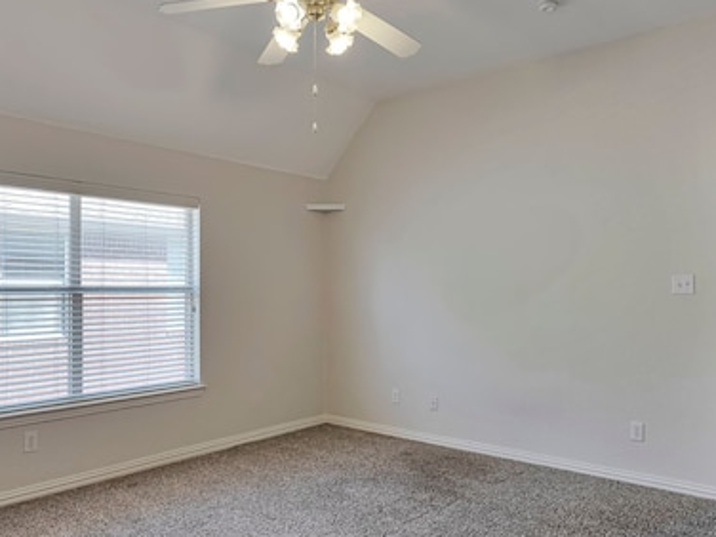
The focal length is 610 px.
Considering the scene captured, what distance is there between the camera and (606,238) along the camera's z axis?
13.1 ft

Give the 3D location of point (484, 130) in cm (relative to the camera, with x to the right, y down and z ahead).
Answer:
(96, -104, 461)

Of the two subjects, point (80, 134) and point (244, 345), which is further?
point (244, 345)

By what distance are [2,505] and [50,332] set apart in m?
1.05

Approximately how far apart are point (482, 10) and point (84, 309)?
3148 mm

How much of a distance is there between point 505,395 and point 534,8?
2605 mm

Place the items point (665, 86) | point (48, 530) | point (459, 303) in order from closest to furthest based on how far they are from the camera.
point (48, 530) < point (665, 86) < point (459, 303)

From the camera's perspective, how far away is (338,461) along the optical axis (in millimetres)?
4387

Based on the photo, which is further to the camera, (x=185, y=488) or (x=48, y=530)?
(x=185, y=488)

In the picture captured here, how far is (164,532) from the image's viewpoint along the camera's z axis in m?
3.14

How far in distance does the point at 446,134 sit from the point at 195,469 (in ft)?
10.3

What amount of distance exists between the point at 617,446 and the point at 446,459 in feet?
3.92

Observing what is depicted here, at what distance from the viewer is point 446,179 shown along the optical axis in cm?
484

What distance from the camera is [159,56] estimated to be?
389 cm

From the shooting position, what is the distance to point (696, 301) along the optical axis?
3612mm

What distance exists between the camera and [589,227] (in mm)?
4066

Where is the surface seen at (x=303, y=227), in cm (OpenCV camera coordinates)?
(-48, -36, 554)

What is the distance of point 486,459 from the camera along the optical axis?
14.3 ft

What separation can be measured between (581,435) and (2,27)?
13.8 ft

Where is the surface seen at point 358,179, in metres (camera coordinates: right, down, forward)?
(0.02, -0.78, 5.46)

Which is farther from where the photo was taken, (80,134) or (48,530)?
(80,134)

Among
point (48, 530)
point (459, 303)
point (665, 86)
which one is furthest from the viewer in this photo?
point (459, 303)

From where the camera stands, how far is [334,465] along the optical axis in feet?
14.1
